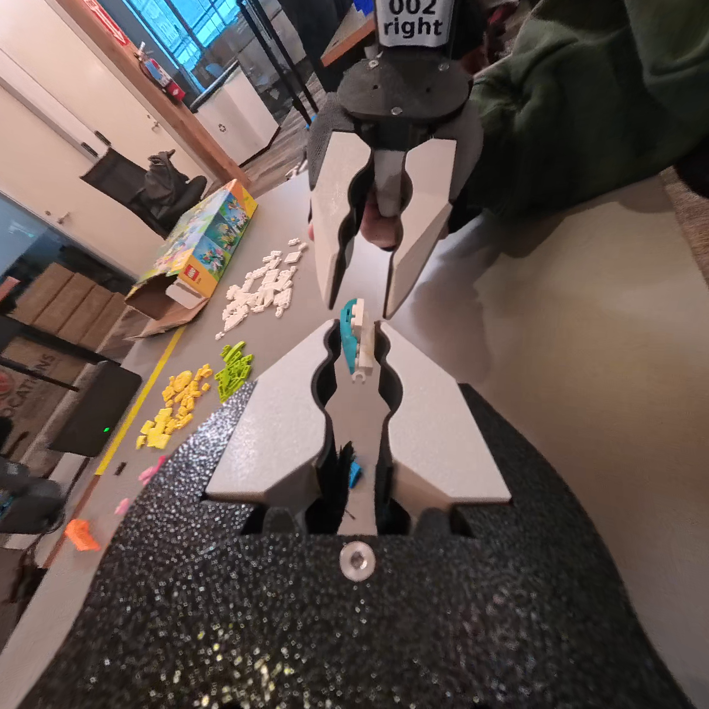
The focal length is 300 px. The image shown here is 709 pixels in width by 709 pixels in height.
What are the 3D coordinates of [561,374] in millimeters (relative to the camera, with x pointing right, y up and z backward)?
(120, -12, -172)

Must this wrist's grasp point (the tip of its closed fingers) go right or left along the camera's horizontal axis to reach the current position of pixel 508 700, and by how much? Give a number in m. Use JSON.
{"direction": "right", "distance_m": 0.019}

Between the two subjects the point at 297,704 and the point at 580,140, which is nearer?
the point at 297,704

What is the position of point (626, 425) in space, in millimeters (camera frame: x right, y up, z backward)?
(134, -35, -146)

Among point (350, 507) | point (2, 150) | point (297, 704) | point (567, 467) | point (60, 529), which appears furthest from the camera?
point (2, 150)

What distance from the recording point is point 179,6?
12.329ft

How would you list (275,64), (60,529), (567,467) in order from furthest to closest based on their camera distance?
(275,64), (60,529), (567,467)

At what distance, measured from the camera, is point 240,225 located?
22.80 inches

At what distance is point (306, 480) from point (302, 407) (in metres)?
0.022

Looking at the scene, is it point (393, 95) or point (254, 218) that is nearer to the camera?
point (393, 95)

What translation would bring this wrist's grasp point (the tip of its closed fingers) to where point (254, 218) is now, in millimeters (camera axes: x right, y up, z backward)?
(-200, 258, -445)

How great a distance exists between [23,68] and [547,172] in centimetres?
508.8

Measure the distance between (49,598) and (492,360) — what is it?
1.640ft

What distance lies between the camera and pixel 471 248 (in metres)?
0.258

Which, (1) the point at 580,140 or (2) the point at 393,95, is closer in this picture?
(2) the point at 393,95

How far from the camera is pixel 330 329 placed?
122 mm

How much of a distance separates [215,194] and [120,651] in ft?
2.380

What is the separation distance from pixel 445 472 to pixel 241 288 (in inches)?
17.65

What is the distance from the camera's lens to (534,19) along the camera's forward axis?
0.723 feet

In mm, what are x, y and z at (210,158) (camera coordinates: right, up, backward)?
(-1489, 2019, -3071)

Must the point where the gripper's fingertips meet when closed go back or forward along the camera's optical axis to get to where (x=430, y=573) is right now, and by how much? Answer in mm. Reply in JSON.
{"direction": "back", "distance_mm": 104}

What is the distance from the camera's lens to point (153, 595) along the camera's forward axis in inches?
1.80

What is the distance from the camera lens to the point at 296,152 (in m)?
3.105

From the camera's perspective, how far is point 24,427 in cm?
273.3

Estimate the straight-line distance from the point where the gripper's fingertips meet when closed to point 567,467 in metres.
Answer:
0.129

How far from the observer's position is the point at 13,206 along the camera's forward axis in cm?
280.8

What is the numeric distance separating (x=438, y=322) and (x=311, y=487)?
0.630 feet
